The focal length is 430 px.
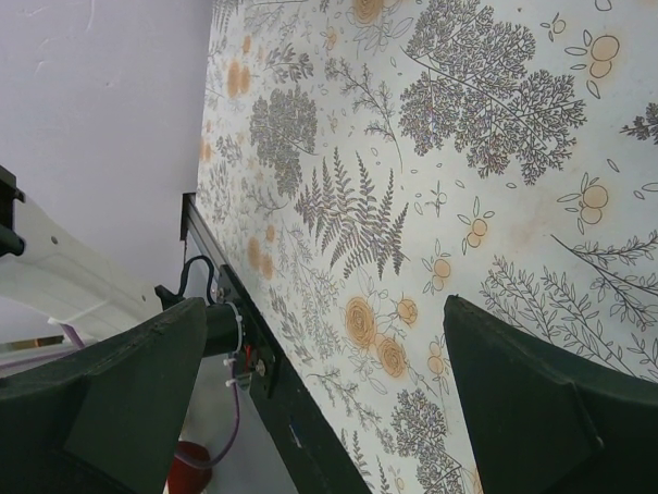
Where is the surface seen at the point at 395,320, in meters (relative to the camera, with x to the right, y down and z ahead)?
(0.046, 0.051, 0.295)

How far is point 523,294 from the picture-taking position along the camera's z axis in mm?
210

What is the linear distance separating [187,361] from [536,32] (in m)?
0.204

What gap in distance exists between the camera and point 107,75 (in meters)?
0.598

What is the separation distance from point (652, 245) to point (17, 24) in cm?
68.4

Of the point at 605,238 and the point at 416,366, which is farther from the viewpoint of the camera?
the point at 416,366

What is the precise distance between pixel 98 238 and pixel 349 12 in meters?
0.590

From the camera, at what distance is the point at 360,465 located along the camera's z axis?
1.119 feet

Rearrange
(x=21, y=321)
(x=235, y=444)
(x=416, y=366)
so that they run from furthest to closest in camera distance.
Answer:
(x=21, y=321)
(x=235, y=444)
(x=416, y=366)

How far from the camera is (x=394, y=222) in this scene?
290 millimetres

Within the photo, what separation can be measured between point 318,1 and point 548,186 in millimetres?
261

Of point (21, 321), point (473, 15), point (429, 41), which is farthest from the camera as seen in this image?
point (21, 321)

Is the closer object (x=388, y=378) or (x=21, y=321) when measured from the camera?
(x=388, y=378)

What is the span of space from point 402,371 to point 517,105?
180mm

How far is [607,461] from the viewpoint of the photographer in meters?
0.061

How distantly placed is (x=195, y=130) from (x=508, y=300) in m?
0.607

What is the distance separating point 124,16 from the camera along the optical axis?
572 millimetres

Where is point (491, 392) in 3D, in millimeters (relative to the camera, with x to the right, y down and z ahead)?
(40, 36, 105)

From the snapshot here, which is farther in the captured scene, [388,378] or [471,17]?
[388,378]

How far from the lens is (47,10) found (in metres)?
0.532

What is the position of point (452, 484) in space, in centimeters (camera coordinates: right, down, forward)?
(7.6, 14.5, 25.7)

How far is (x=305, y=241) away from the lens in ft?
1.303

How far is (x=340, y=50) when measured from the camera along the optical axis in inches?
13.03
